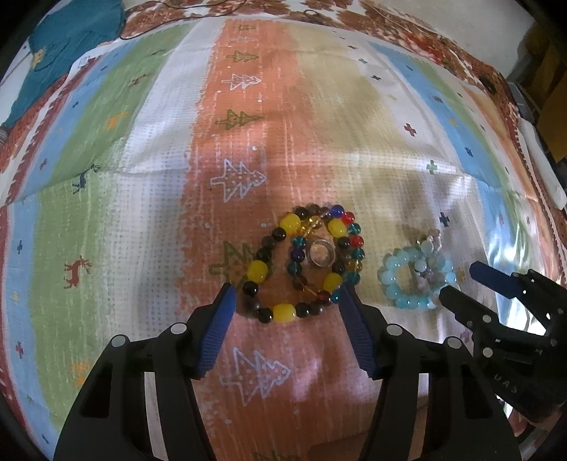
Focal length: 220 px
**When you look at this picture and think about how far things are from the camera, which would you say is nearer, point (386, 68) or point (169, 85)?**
Point (169, 85)

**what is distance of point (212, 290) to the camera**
12.6 cm

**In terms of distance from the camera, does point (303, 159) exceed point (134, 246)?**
Yes

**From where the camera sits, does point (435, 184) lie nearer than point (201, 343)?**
No

